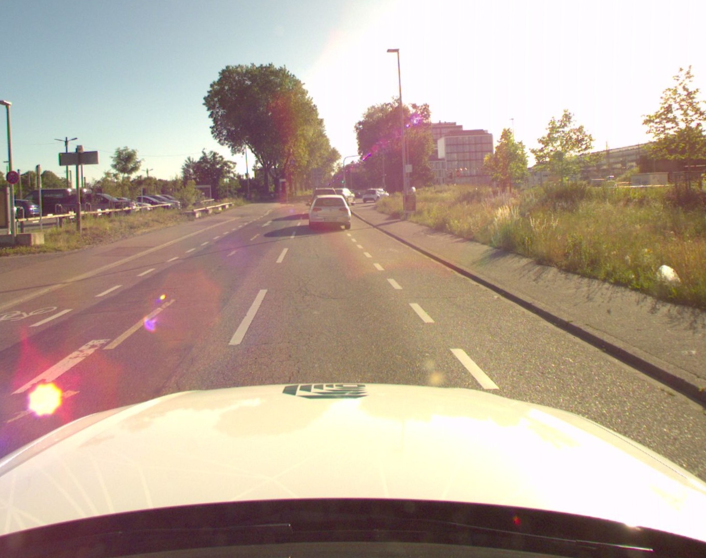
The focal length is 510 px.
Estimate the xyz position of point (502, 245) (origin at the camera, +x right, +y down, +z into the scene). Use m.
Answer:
(3.65, -0.86, 12.88)

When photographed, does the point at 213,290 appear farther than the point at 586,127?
No

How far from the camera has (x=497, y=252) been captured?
12.5 meters

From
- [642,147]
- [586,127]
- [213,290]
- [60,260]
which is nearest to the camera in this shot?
[213,290]

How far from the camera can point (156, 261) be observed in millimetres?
13110

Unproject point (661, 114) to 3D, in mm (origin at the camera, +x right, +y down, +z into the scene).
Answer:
(11238, -6002, 18629)

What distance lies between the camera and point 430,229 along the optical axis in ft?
64.8

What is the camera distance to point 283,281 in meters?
9.13

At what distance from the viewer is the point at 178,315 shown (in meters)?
6.71

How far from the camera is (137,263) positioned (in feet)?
42.7

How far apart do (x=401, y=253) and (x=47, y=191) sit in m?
41.1

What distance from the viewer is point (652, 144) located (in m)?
20.0

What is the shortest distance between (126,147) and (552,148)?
23.7 meters

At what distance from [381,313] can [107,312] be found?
155 inches

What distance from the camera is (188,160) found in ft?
193

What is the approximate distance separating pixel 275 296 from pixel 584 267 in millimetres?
5498

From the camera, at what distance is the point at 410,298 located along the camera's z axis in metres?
7.64

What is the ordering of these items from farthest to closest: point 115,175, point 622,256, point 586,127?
point 586,127 > point 115,175 > point 622,256

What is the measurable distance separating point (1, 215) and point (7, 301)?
8578 millimetres

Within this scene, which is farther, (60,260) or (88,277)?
(60,260)

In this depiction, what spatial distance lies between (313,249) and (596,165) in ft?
68.8

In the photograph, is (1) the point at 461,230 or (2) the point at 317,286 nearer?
(2) the point at 317,286

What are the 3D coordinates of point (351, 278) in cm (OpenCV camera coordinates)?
(-6, -4, 932)
